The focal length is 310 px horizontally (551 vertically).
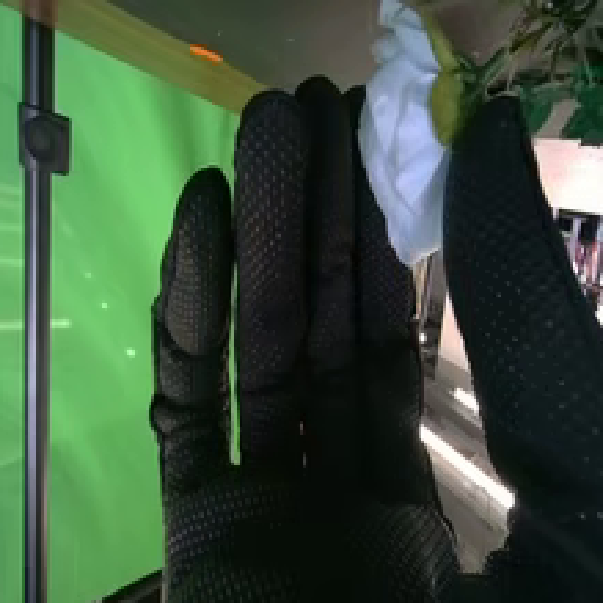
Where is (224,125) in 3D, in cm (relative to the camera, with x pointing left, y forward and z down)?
(30.2, 121.5, -38.8)

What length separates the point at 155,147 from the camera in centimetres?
106.4

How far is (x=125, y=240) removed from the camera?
1046 mm

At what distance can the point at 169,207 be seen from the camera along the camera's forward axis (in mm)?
1124

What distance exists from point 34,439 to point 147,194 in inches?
34.14

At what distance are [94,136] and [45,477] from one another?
0.83 meters

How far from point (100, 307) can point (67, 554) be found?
0.48m

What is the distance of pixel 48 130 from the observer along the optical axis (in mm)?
271

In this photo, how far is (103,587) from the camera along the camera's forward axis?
113.0cm

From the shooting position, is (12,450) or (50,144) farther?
(12,450)

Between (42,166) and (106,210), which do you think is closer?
(42,166)

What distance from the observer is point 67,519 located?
1.02 metres

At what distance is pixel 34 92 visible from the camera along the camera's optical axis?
26.4 cm

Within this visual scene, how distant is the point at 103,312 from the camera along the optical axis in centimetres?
102.8

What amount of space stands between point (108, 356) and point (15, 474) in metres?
0.30

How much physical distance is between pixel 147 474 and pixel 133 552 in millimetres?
174

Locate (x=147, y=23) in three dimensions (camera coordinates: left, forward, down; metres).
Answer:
(0.101, 0.203, -0.103)

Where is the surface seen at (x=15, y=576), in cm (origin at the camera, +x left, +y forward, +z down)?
(86.8, 94.4, 47.0)

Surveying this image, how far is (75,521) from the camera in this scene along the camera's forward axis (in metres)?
1.04
